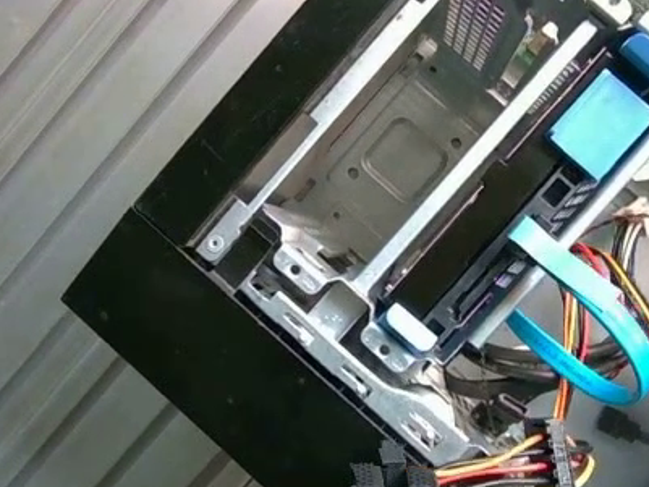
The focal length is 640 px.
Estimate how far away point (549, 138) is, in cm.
18.9
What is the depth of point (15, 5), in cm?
36.8
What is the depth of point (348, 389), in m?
0.18
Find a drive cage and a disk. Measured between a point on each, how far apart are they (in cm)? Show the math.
Drive cage: at (387, 157), depth ≈ 34.6 cm
Disk: at (487, 280), depth ≈ 19.6 cm
Offset in the image plane ≈ 6.3 cm
Depth offset = 34.6 − 19.6 = 15.0 cm
Straight-line distance = √(offset in the image plane² + depth offset²) = √(6.3² + 15.0²) = 16.3 cm
